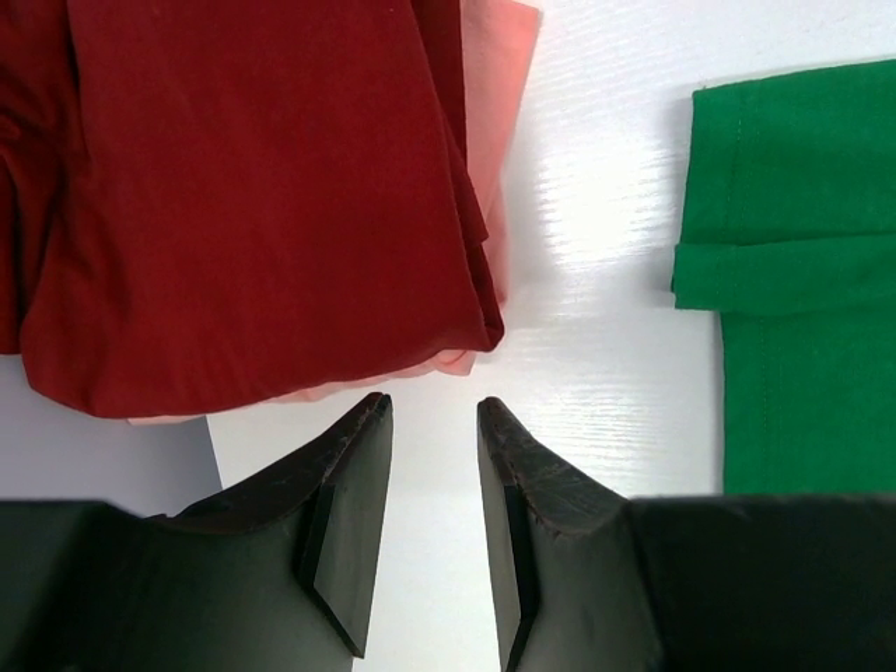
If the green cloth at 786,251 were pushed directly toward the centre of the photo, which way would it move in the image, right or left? left
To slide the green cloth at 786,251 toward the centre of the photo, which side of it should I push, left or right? right
